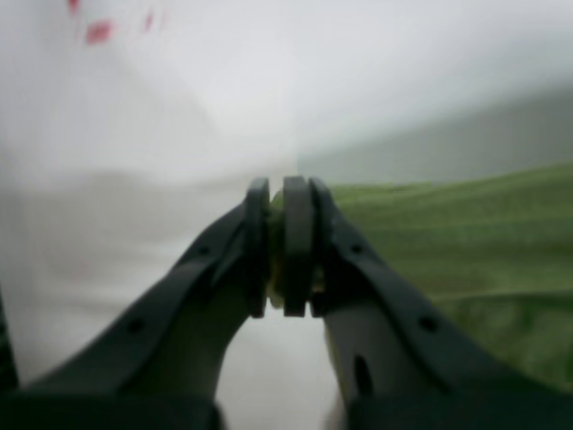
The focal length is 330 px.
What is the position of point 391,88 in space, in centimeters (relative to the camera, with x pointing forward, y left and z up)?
(20.5, -6.6, 7.9)

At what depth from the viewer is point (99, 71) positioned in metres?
0.284

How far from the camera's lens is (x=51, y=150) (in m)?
0.312

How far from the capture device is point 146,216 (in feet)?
0.925

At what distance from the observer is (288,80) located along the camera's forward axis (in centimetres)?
22.8

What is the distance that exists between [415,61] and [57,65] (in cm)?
31.3

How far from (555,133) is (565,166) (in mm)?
22

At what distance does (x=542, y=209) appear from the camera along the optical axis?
16.7cm

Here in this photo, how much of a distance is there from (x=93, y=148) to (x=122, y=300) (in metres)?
0.142

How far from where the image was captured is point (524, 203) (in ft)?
0.556

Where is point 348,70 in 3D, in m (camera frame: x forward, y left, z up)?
(0.213, -0.040, 0.095)

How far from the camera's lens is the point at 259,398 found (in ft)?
0.863

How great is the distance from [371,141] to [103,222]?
246mm

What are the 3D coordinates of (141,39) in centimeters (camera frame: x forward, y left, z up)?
(26.7, 12.0, 14.4)

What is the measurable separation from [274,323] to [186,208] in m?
0.116

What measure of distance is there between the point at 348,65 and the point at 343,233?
15.9 cm

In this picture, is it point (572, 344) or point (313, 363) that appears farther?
point (313, 363)

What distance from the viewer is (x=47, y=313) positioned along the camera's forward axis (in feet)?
1.076

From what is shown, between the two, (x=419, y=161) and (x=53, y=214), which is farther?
(x=53, y=214)

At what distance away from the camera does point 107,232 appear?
0.978ft
